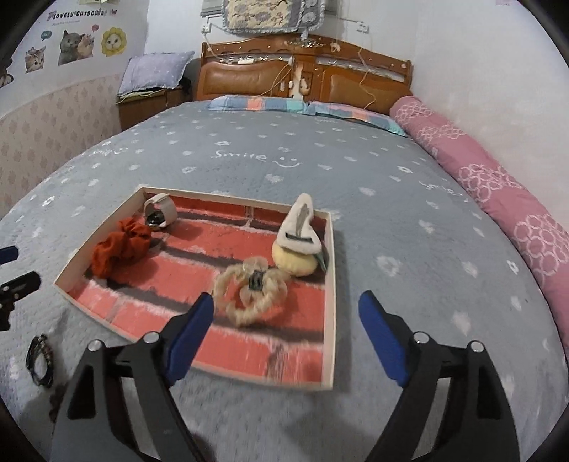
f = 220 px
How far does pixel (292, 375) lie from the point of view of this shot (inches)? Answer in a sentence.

Pixel (292, 375) sits 6.6 inches from the camera.

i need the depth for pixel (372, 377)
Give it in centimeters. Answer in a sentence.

In this image, the depth of pixel (372, 377) is roughly 16.6 centimeters.

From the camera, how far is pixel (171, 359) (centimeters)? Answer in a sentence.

The camera is separated from pixel (171, 359) by 6.2 centimeters.

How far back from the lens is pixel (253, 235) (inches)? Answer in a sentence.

Pixel (253, 235) is at a depth of 12.1 inches.

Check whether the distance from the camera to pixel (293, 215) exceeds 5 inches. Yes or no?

Yes.

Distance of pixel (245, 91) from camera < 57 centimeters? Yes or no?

No.

